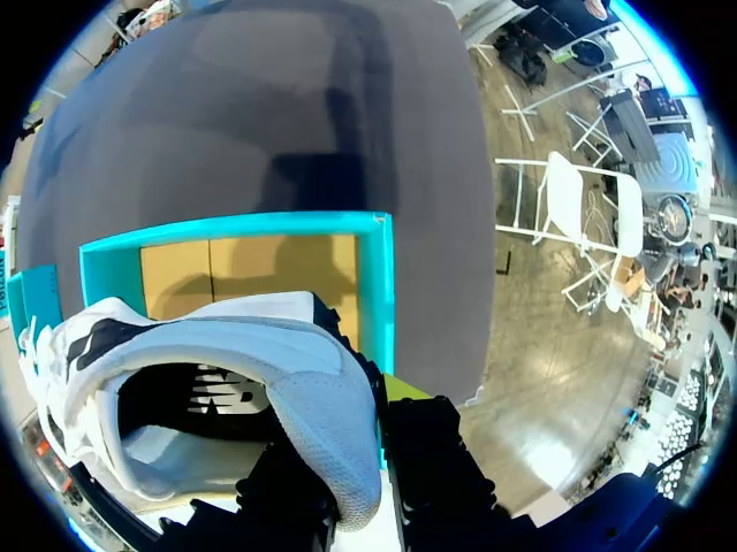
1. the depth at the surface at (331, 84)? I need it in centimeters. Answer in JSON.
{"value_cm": 28.6}
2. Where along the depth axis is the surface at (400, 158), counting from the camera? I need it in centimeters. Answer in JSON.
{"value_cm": 32.5}
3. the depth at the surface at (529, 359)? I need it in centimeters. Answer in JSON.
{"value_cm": 148.1}
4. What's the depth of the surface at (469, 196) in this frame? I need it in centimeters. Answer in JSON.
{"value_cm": 35.4}
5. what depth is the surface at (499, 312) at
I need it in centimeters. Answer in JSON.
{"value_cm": 132.4}
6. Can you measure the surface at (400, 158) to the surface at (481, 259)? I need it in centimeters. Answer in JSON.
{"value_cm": 21.0}
